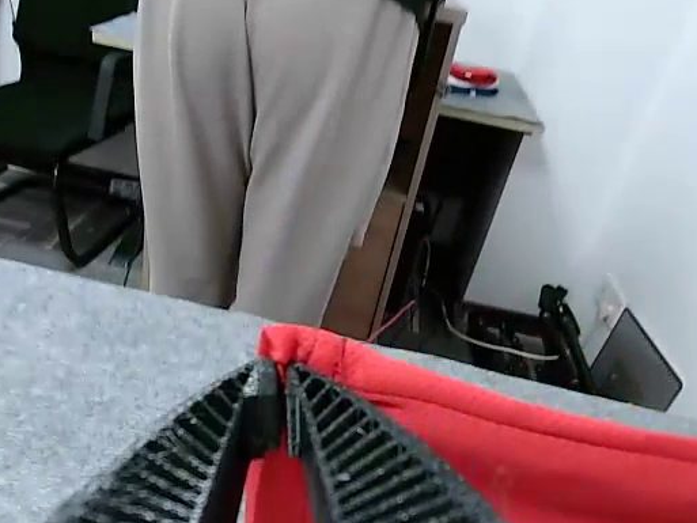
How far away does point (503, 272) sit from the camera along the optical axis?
64.50 inches

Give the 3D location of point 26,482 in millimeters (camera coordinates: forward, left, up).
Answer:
(367, 197, -136)

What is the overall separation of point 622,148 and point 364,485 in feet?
4.760

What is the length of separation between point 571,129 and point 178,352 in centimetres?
120.5

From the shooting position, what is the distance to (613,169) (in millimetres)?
1416

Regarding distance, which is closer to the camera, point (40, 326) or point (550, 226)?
point (40, 326)

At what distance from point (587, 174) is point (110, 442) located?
1.296 m

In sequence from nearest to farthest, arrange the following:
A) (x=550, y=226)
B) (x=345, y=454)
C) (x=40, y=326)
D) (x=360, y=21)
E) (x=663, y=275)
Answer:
(x=345, y=454) < (x=40, y=326) < (x=360, y=21) < (x=663, y=275) < (x=550, y=226)

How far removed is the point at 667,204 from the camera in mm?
1239

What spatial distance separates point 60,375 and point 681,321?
3.507 ft

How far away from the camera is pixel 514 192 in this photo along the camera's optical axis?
1.544 m

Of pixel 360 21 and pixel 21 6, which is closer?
pixel 360 21

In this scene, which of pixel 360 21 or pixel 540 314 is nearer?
pixel 360 21

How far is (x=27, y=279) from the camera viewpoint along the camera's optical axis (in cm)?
52.7

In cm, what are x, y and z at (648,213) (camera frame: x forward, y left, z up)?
(130.4, -60.4, 9.6)

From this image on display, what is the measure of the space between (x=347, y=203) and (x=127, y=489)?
0.717m

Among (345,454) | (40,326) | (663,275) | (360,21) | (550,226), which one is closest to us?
(345,454)

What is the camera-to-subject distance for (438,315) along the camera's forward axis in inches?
64.32

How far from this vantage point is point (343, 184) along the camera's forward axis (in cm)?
77.9

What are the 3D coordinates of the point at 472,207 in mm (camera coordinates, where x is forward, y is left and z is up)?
(1606, -314, 139)

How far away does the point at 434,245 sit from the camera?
5.519ft

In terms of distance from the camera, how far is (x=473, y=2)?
1453 millimetres
